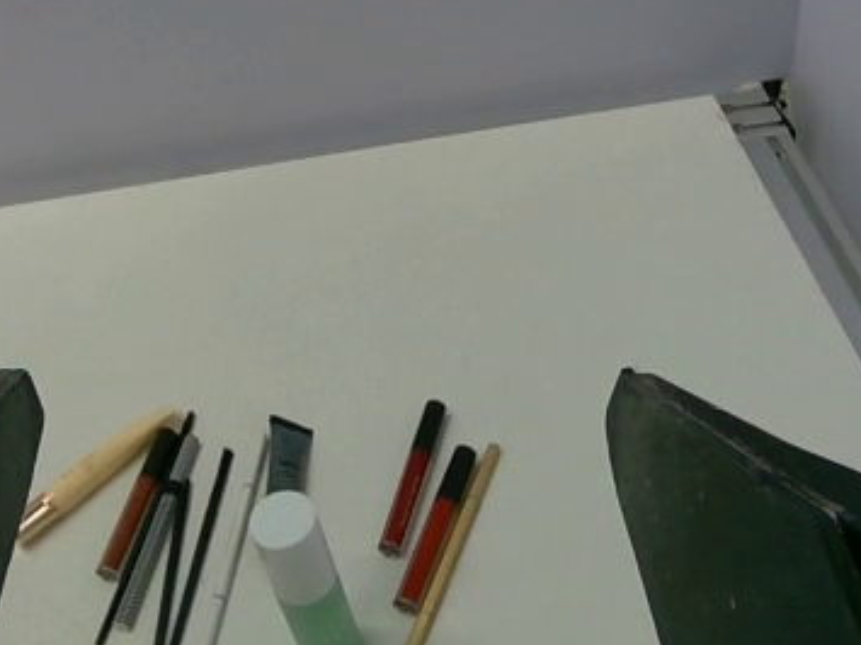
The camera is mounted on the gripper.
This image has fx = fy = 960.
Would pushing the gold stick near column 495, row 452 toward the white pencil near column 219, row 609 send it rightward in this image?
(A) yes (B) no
B
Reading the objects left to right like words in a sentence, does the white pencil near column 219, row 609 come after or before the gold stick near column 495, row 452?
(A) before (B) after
A
